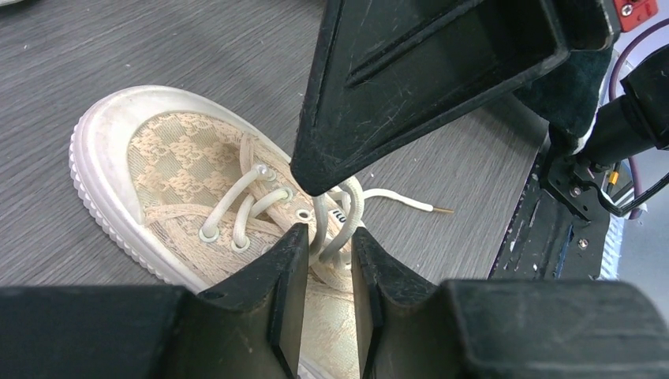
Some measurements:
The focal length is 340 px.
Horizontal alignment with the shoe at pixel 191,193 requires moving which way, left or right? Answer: Left
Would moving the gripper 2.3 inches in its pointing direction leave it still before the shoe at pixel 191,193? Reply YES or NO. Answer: NO
